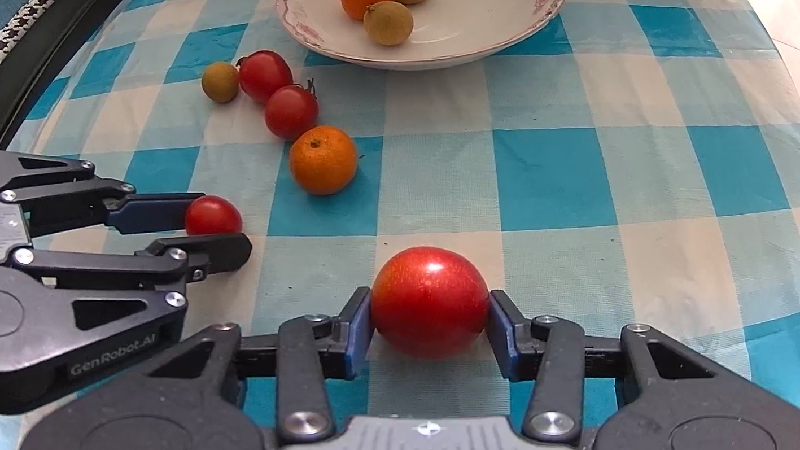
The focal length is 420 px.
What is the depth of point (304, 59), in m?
0.249
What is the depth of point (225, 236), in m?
0.166
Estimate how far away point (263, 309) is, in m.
0.176
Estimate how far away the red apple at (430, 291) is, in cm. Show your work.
Physical size ≈ 3.5 cm
Edge pixels: (426, 358), (433, 246)
Size in the image = sqrt((433 - 426)^2 + (358 - 246)^2) = 112 px
Distance from the camera = focal length * physical size / size in the image = 420 * 3.5 / 112 = 13.1 cm
